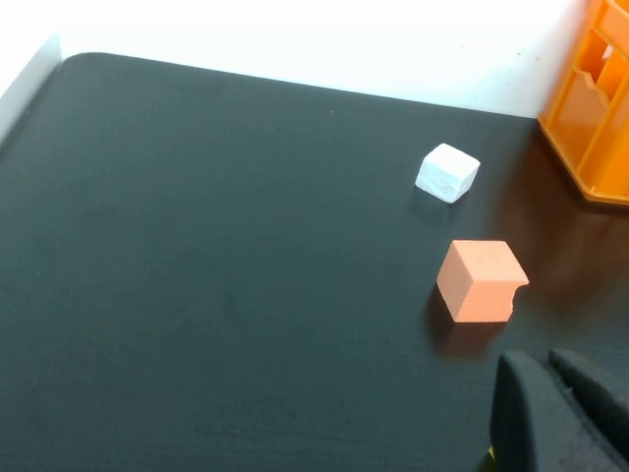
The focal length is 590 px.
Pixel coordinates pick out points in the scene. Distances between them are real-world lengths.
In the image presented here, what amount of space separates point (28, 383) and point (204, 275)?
0.114 meters

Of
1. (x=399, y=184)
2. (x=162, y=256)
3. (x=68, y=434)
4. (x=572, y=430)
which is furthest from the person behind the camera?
(x=399, y=184)

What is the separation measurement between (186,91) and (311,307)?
28.3cm

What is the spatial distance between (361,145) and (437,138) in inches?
3.21

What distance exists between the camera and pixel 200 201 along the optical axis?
0.425 m

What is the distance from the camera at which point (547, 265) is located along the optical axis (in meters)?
0.430

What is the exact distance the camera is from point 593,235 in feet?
1.537

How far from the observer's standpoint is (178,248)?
0.383m

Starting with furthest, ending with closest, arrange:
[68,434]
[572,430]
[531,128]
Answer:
[531,128] > [68,434] > [572,430]

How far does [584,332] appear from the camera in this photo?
379mm

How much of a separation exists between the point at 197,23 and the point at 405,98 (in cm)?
21.7

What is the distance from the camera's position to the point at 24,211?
38.8cm

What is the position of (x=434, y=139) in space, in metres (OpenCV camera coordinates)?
(0.115, -0.098, 0.553)

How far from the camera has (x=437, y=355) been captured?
1.133ft

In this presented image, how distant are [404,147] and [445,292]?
0.626 ft

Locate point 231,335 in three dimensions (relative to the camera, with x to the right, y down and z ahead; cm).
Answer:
(-4.5, 5.2, 33.3)

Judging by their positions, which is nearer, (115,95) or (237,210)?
(237,210)

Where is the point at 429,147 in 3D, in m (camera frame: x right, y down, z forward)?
(0.108, -0.087, 0.538)

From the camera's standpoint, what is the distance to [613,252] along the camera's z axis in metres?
0.455

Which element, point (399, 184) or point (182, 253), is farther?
point (399, 184)

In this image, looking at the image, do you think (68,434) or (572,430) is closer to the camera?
(572,430)

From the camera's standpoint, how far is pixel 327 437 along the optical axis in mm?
293

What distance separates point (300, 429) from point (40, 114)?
0.344 meters
